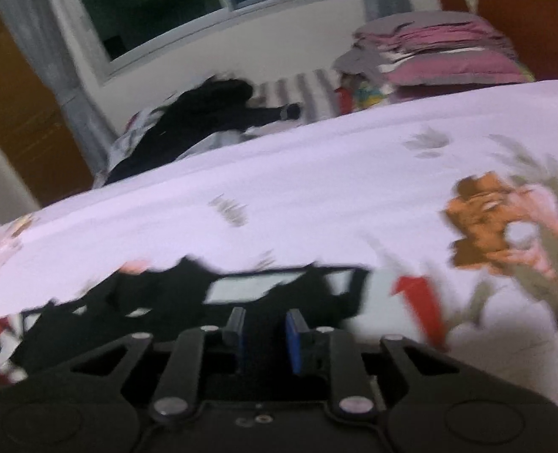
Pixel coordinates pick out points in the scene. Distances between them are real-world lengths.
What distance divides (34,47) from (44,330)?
6.333ft

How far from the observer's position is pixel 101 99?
1671 millimetres

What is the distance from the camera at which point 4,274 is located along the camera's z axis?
41.7cm

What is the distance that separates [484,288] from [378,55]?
883 mm

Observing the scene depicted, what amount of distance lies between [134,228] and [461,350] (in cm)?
36.8

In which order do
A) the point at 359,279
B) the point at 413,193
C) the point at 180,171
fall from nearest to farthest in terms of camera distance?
the point at 359,279, the point at 413,193, the point at 180,171

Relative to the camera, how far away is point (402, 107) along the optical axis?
1.235 feet

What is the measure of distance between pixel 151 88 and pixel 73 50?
621mm

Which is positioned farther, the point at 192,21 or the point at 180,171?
the point at 192,21

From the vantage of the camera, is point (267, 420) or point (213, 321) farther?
point (213, 321)

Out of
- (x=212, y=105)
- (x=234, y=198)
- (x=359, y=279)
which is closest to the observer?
(x=359, y=279)

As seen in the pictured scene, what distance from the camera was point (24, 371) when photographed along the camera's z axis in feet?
0.744

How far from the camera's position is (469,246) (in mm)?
209

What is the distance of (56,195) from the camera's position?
2081 millimetres

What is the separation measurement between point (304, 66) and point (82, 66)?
1380 mm

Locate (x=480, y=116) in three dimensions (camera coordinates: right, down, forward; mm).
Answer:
(249, -138, 314)

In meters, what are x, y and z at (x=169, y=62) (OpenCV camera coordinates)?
(-0.623, -0.961, 1.570)

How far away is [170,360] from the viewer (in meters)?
0.073

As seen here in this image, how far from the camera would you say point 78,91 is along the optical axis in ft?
5.050

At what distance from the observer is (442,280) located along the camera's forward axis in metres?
0.200

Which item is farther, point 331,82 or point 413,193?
point 331,82

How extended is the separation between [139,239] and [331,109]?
0.986 m

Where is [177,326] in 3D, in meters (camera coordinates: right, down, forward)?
(-0.081, 0.079, 0.234)
